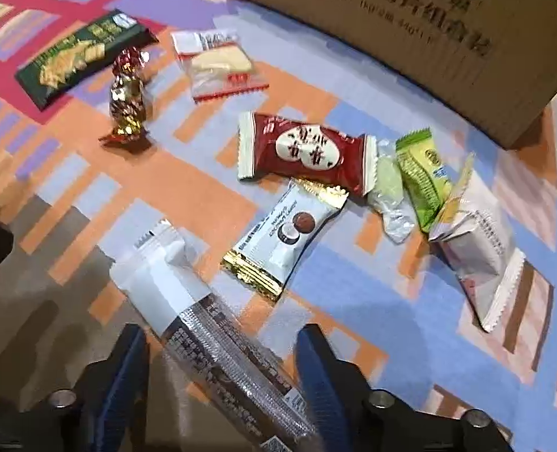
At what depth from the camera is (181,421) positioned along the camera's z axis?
10.9cm

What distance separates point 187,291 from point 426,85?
0.193 meters

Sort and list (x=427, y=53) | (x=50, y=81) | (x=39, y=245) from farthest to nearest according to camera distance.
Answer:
(x=427, y=53) > (x=50, y=81) > (x=39, y=245)

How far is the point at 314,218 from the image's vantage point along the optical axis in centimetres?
14.2

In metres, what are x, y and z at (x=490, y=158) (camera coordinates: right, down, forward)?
(0.137, -0.043, 0.191)

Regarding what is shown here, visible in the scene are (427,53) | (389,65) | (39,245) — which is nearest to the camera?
(39,245)

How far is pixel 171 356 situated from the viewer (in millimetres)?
119

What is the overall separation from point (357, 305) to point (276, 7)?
0.208 meters

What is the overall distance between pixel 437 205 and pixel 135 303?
0.136m

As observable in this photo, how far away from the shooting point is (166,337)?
0.113 meters

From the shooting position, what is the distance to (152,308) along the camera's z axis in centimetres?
11.5

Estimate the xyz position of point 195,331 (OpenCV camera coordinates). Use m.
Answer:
(-0.027, 0.035, 0.109)

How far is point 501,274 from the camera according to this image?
0.133m

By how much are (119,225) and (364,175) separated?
109 millimetres

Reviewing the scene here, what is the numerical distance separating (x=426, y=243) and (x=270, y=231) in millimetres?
77

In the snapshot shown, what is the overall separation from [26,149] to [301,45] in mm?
179

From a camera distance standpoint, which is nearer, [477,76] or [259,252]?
[259,252]

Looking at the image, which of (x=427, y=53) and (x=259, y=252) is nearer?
(x=259, y=252)

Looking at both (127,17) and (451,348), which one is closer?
(451,348)

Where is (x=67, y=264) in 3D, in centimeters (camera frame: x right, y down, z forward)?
(-8.8, 1.6, 12.7)

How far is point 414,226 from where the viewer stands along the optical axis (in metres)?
0.152

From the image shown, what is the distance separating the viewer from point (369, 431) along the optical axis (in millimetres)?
70

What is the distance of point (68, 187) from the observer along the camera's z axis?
0.142 metres
